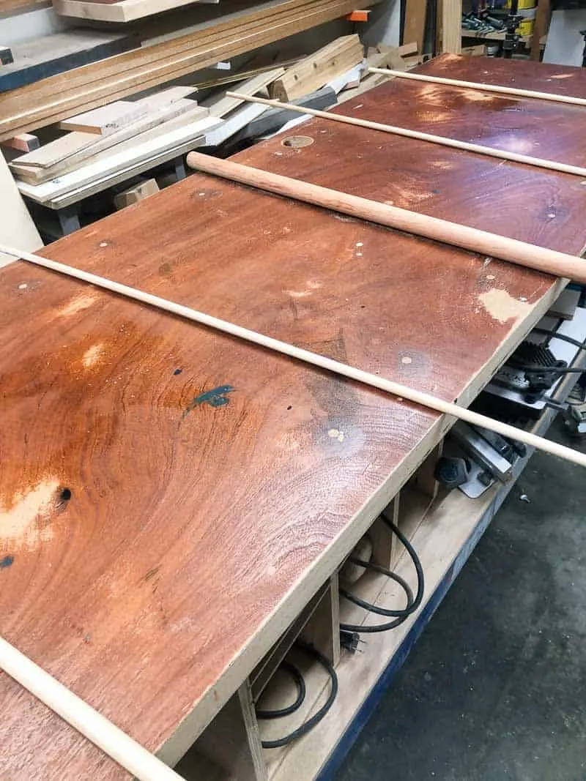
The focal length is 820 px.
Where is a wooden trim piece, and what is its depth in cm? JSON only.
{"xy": [105, 142], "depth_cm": 249.8}
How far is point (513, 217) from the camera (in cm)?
173.1
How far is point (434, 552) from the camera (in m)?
2.034
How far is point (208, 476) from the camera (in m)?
1.229
